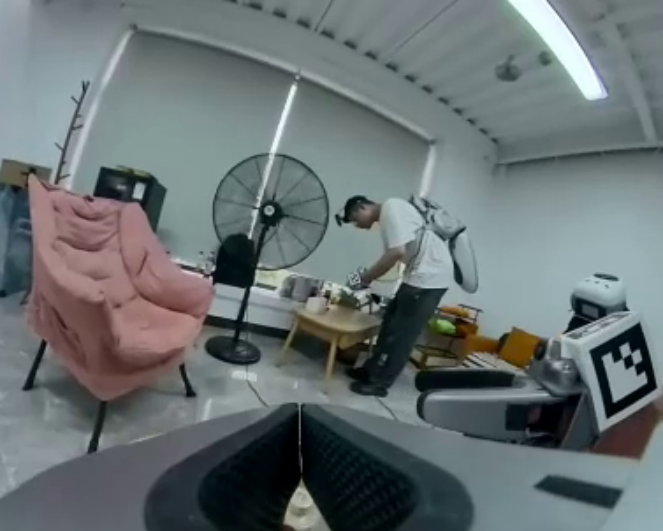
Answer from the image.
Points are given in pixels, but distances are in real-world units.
pixel (363, 125) to pixel (396, 331) straight line	7.3 feet.
estimated depth of pixel (118, 306)	3.1 feet.
depth offset pixel (528, 301) relative to pixel (396, 331)	2.6 feet.
pixel (354, 310) z distance from camera	8.7 feet.
